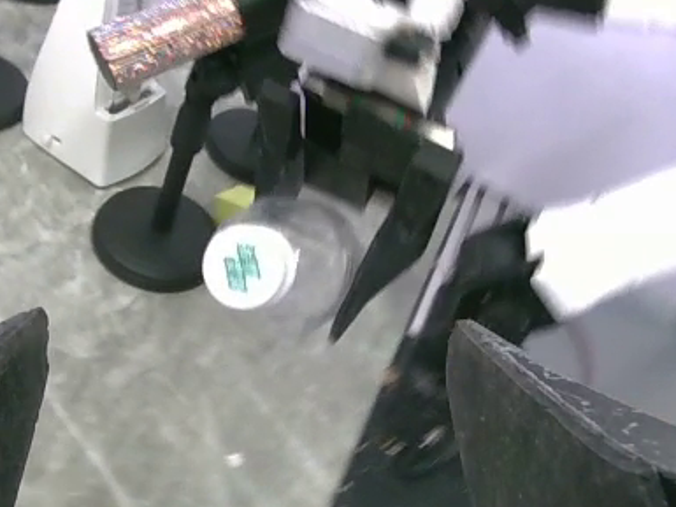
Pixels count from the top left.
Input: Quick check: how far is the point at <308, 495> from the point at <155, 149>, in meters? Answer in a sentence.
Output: A straight line from the point at <308, 495> to the point at <155, 149> would be 0.335 m long.
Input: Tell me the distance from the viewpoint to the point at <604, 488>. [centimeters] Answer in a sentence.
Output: The estimated depth of the point at <604, 488> from the camera is 8.0 cm.
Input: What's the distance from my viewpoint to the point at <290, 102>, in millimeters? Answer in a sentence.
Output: Measured from the camera, the point at <290, 102> is 326 mm away.
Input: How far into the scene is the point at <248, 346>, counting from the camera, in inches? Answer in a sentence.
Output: Looking through the camera, the point at <248, 346> is about 21.2 in away.
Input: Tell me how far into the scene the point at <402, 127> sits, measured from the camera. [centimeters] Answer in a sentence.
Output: The point at <402, 127> sits 32.2 cm from the camera.
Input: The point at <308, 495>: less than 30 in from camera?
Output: Yes.
